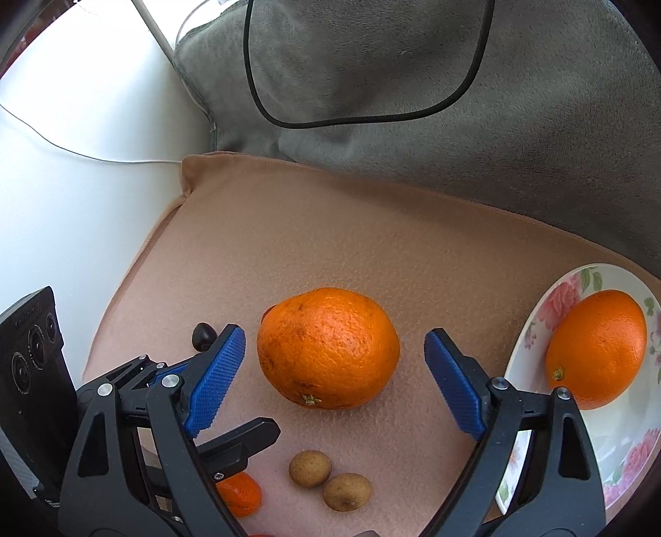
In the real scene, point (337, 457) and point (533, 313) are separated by 14 cm, point to point.
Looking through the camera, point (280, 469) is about 13 cm away.
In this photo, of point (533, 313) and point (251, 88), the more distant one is point (251, 88).
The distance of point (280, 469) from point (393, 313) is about 13 cm.
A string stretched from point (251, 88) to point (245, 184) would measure 15 cm.
